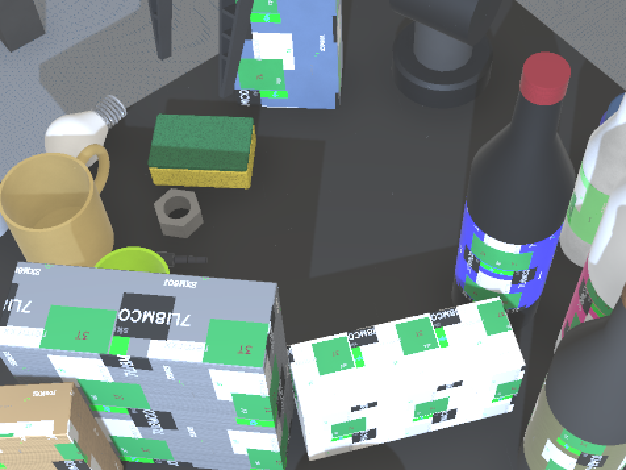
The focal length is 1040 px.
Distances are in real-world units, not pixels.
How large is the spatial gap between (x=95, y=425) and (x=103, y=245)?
21.9 cm

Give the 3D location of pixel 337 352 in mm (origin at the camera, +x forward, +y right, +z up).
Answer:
(787, 19, -89)

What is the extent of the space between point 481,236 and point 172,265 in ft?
0.979

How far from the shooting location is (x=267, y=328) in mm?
670

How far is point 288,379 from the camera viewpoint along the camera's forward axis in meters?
0.805

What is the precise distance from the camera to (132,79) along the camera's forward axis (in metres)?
2.124

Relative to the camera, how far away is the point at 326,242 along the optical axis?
3.099 feet

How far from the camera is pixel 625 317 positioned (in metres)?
0.587

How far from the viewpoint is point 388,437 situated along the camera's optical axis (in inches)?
32.83

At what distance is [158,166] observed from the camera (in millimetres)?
958

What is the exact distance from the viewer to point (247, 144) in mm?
964

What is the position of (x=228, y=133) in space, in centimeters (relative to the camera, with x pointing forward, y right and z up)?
(97.1, -7.9, 9.5)

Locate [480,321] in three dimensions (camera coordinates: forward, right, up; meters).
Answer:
(0.795, 0.129, -0.067)

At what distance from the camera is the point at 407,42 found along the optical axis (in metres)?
1.021
